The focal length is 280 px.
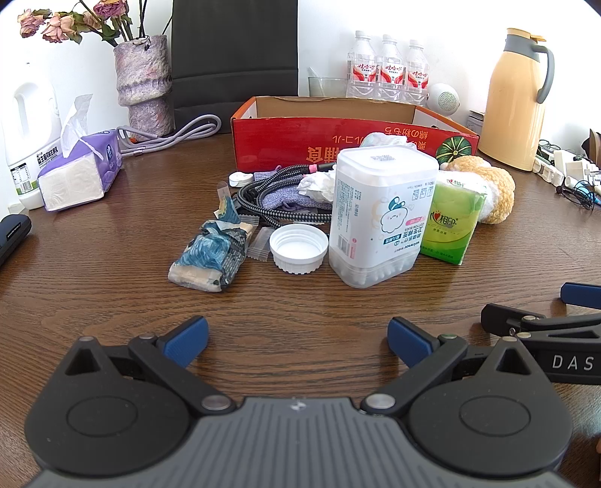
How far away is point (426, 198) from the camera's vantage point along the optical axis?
162 mm

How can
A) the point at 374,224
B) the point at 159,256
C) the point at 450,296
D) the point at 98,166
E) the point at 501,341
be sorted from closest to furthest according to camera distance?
the point at 501,341 → the point at 374,224 → the point at 450,296 → the point at 159,256 → the point at 98,166

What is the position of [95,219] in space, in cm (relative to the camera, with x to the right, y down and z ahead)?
(-23.7, -3.8, 26.2)

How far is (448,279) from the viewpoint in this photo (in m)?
0.19

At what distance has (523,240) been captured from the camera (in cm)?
23.5

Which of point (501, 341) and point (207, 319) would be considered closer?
point (501, 341)

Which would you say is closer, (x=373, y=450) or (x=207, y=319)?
(x=373, y=450)

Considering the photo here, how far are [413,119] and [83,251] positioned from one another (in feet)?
1.96

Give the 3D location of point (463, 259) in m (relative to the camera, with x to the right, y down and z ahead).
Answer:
(0.140, 0.007, 0.210)

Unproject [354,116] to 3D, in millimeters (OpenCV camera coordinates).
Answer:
(109, -267, 501)

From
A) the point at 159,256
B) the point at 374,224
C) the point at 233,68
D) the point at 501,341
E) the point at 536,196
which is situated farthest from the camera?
the point at 233,68

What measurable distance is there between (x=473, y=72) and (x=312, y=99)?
46.1 cm

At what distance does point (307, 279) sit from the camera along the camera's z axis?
0.19 meters

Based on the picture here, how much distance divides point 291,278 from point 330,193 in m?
0.09

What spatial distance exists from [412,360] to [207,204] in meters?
0.24

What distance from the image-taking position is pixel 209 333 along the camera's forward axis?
145mm

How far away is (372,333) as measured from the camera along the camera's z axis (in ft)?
0.51

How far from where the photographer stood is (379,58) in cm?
48.8

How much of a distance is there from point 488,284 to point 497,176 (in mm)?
118

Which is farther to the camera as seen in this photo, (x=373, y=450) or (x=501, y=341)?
(x=501, y=341)

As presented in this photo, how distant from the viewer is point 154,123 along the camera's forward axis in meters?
0.51

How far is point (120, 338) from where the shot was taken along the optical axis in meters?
0.15

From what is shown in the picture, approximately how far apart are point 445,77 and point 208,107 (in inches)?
22.40
